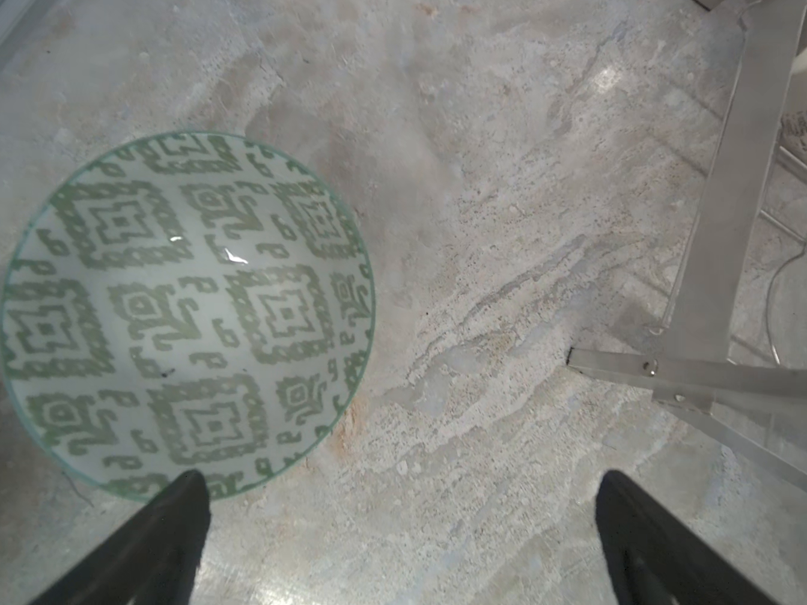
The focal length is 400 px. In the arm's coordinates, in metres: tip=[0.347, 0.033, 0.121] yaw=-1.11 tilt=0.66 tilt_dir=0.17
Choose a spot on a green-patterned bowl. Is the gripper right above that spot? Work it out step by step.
Green-patterned bowl: at (190, 315)
Spot straight below the gripper: (354, 407)
Gap right in the picture ≈ -0.077 m
Gap up in the picture ≈ 0.042 m
Picture right, in the arm's axes = (cos(yaw), sin(yaw)) = (cos(-1.11), sin(-1.11)) = (0.445, -0.896)
Picture up, in the arm's axes = (-sin(yaw), cos(yaw)) = (0.896, 0.445)
Move = gap right · picture right + gap up · picture up = -0.077 · (0.445, -0.896) + 0.042 · (0.896, 0.445) = (0.003, 0.088) m
New position = tip + move = (0.347, 0.033) + (0.003, 0.088) = (0.350, 0.121) m
Length of the move = √(0.003² + 0.088²) = 0.088 m
Lined up (within 0.02 m)? 0.088 ≥ 0.02, so no
